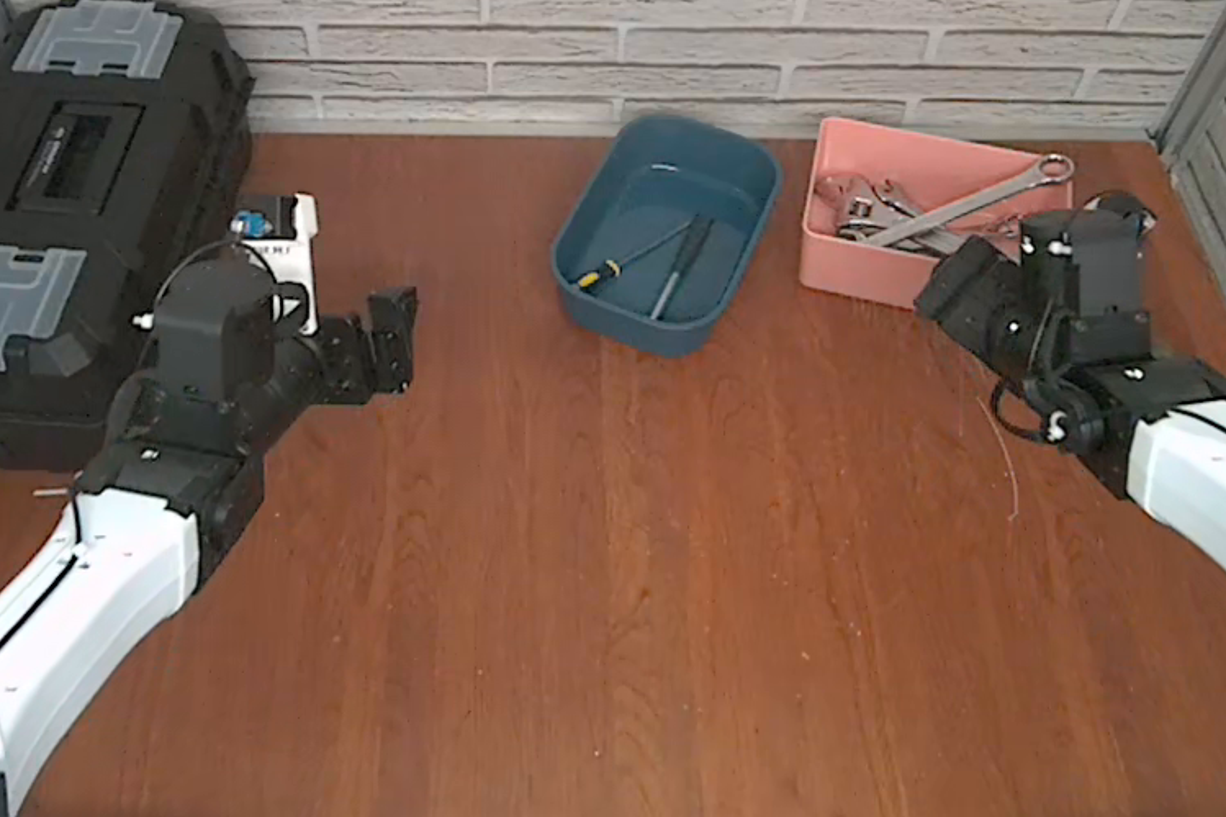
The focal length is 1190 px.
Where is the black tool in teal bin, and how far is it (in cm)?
(683, 231), 114.5 cm
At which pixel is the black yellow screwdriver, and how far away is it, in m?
(606, 267), 1.104 m
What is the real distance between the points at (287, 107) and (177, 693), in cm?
60.8
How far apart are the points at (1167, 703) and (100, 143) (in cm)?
93.3
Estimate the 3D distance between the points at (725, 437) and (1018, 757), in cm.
31.9
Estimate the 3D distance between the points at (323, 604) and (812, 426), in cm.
42.9
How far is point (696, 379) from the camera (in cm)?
104.1
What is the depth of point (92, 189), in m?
0.943
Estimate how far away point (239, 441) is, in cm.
66.2
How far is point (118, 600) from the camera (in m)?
0.542
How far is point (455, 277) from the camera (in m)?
1.113
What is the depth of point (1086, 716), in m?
0.864
